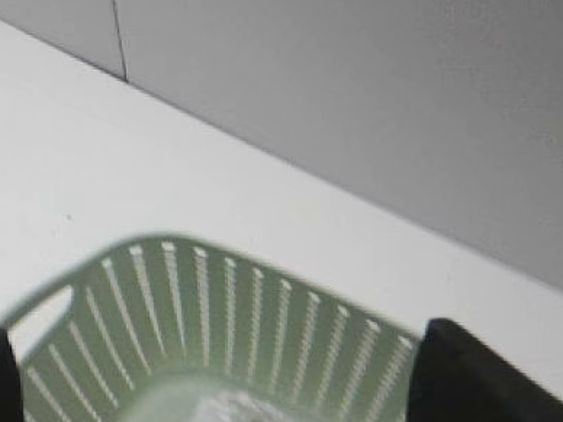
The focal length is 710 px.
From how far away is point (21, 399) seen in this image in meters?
0.117

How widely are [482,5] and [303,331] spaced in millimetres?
126

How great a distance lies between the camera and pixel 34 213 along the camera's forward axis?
349 mm

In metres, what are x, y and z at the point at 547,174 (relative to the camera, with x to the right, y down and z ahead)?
(0.104, -0.014, 0.290)

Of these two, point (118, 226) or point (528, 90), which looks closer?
point (528, 90)

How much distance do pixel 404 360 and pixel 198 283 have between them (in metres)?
0.075

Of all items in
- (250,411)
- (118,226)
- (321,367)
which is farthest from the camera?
(118,226)

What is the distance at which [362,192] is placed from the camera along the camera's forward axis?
14.07 inches

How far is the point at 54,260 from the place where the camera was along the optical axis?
33.3cm

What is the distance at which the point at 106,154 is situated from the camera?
0.373 metres

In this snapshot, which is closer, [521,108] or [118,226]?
[521,108]

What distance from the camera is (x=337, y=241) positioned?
0.346 m

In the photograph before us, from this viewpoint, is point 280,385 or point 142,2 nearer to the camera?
point 280,385

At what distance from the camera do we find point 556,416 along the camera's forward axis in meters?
0.091

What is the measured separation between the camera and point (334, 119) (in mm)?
332

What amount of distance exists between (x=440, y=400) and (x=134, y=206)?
26.5cm

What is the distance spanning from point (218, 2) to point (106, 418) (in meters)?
0.184

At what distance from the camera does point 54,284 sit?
0.734 ft

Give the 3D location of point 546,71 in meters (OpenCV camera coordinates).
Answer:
(0.090, -0.048, 0.255)

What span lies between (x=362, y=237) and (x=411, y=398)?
227 millimetres

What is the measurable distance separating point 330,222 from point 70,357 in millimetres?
154

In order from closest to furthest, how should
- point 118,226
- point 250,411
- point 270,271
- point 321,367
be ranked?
point 270,271 → point 321,367 → point 250,411 → point 118,226

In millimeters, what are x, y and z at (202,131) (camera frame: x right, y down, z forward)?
(-43, -43, 384)
